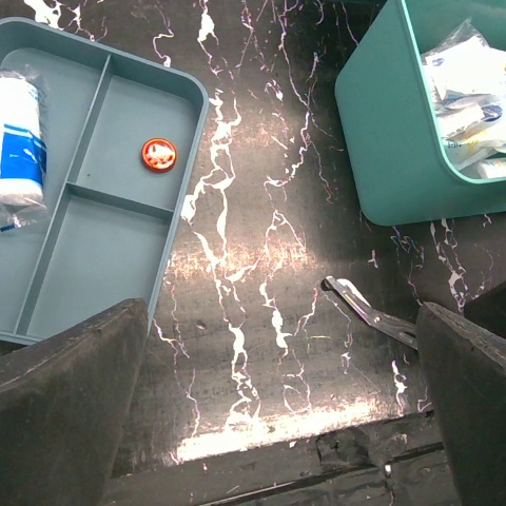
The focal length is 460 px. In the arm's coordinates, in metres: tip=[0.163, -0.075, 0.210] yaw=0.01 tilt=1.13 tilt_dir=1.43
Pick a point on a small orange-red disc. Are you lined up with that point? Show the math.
Small orange-red disc: at (158, 154)
Going straight down, the gripper lands at: (200, 339)
Gap right in the image ≈ -0.038 m
Gap up in the image ≈ 0.137 m
Image right, in the arm's axes = (cos(yaw), sin(yaw)) = (cos(0.01), sin(0.01)) = (1.000, 0.010)
Image up, in the arm's axes = (-sin(yaw), cos(yaw)) = (-0.010, 1.000)
Move = gap right · image right + gap up · image up = -0.038 · (1.000, 0.010) + 0.137 · (-0.010, 1.000) = (-0.039, 0.137) m
Target = tip + move = (0.163, -0.075) + (-0.039, 0.137) = (0.124, 0.062) m
Length of the move = √((-0.039)² + 0.137²) = 0.142 m
Lined up (within 0.02 m)? 0.142 ≥ 0.02, so no
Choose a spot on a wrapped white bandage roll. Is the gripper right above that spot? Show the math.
Wrapped white bandage roll: at (12, 137)
Going straight down, the gripper lands at: (200, 339)
Gap right in the image ≈ -0.131 m
Gap up in the image ≈ 0.125 m
Image right, in the arm's axes = (cos(yaw), sin(yaw)) = (cos(0.01), sin(0.01)) = (1.000, 0.010)
Image up, in the arm's axes = (-sin(yaw), cos(yaw)) = (-0.010, 1.000)
Move = gap right · image right + gap up · image up = -0.131 · (1.000, 0.010) + 0.125 · (-0.010, 1.000) = (-0.132, 0.124) m
Target = tip + move = (0.163, -0.075) + (-0.132, 0.124) = (0.031, 0.049) m
Length of the move = √((-0.132)² + 0.124²) = 0.181 m
Lined up (within 0.02 m)? 0.181 ≥ 0.02, so no
